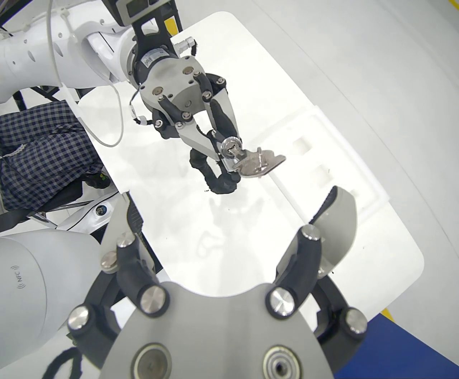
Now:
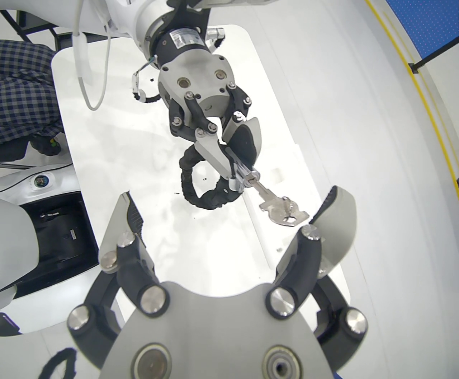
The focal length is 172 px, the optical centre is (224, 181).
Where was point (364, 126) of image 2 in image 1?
[399, 60]
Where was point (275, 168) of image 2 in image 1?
[298, 138]
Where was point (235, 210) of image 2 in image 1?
[267, 192]
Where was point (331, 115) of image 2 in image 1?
[356, 61]
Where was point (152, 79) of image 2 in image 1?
hidden
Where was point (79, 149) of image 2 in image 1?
[118, 175]
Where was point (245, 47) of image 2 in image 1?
[232, 28]
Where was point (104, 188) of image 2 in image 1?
[146, 202]
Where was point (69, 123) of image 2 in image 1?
[105, 156]
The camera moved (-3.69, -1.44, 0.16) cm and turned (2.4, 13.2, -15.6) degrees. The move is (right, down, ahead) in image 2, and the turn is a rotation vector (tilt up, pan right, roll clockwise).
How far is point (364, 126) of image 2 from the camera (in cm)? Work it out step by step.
Match in image 1: (399, 60)
Lens distortion: too large to triangulate
Estimated depth ≈ 145.6 cm
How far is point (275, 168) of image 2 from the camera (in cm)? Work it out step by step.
Match in image 1: (298, 138)
Lens distortion: small
With the camera's turn undone = (298, 138) rotated by (-2.4, -13.2, 15.6) degrees = (262, 163)
Parallax in x = 262 − 275 = -13 px
Pixels from centre = 262 − 224 = 38 px
Depth = (focal length × move right − pixels from centre × move ahead) ÷ parallax = (172 × (-3.69) − 38 × 0.16) ÷ (-13) = (-634.68 − 6.08) ÷ (-13) = -640.76 ÷ (-13) = 49.3 cm
